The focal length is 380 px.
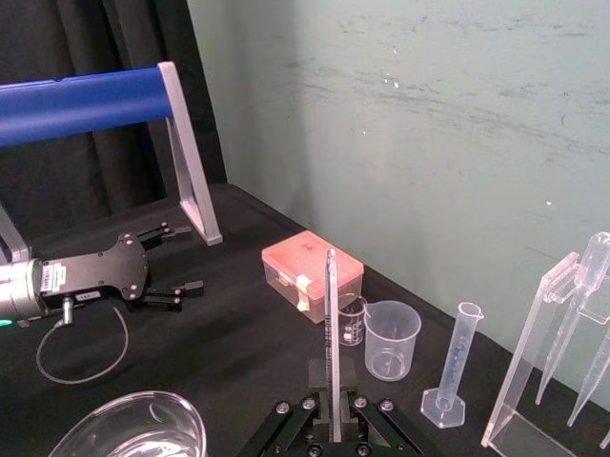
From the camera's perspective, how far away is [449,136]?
67.2 cm

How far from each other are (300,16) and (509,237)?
66.5cm

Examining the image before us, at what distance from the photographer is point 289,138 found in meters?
1.091

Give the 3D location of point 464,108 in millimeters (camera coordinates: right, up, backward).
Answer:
(262, 214, -629)

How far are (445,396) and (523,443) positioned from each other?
0.238ft

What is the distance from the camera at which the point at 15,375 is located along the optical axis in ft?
1.384

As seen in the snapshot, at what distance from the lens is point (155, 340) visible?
45.7 cm

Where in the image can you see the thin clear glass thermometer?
(331,315)

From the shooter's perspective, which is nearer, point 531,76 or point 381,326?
point 381,326

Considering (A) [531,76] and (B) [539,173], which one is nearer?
(A) [531,76]

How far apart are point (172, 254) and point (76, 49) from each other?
638mm

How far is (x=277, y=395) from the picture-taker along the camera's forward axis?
1.264 feet

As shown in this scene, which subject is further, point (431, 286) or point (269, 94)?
point (269, 94)

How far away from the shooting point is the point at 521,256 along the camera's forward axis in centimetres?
64.6

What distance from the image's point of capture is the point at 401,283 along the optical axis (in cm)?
93.5

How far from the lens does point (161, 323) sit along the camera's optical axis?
48.1cm

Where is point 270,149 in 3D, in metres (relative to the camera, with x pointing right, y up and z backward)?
(-0.123, 0.274, -1.198)

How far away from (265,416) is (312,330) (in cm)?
12.0
